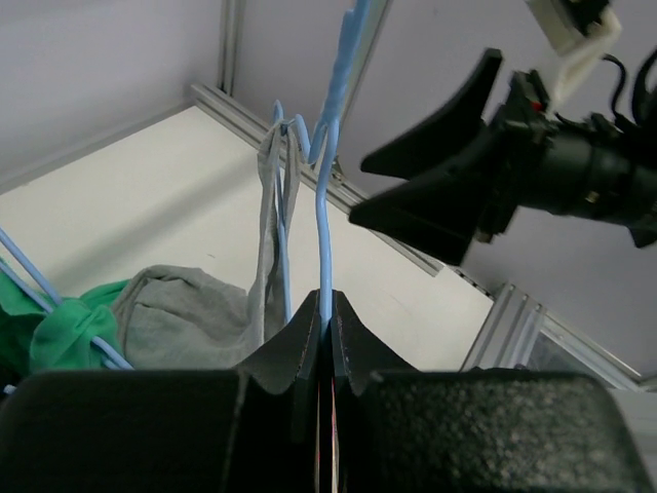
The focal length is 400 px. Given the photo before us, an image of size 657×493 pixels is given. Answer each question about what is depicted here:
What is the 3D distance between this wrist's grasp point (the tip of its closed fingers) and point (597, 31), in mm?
186

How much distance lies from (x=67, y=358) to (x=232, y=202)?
51.6 cm

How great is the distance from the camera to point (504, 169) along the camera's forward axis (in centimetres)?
21.4

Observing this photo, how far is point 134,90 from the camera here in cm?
71.4

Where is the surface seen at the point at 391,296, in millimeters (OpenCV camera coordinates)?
(102, 73, 681)

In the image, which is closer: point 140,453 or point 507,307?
point 140,453

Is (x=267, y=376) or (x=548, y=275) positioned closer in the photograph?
(x=267, y=376)

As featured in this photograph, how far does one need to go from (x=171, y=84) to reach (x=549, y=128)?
0.75m

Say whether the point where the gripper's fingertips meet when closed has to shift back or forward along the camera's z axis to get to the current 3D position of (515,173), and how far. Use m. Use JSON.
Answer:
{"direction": "forward", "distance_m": 0.064}

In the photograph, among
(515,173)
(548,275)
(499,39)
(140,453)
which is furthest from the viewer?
(548,275)

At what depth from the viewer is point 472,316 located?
703mm

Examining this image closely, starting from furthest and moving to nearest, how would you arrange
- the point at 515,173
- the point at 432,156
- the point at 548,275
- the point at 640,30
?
the point at 548,275 > the point at 640,30 > the point at 432,156 > the point at 515,173

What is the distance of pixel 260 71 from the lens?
2.688 feet

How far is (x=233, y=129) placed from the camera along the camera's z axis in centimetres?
79.7

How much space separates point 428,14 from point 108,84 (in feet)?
1.71

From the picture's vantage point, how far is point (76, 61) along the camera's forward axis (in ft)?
1.96

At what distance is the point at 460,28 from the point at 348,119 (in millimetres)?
252

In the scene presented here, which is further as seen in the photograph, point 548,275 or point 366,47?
point 548,275

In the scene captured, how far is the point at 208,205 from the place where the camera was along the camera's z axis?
0.68 metres

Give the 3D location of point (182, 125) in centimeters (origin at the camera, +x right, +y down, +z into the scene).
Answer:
(-28.7, -24.5, 77.3)

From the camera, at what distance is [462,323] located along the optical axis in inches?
27.19

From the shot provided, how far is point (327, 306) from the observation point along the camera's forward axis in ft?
0.41

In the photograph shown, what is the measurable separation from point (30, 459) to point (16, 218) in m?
0.70

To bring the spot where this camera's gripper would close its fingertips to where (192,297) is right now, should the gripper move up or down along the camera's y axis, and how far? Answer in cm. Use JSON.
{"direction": "down", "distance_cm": 3.2}

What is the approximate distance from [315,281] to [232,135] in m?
0.36

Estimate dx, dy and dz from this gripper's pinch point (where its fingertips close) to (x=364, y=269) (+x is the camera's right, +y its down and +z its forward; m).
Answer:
(0.060, 0.012, 0.549)

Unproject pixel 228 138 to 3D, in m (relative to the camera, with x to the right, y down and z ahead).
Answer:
(-0.201, -0.225, 0.788)
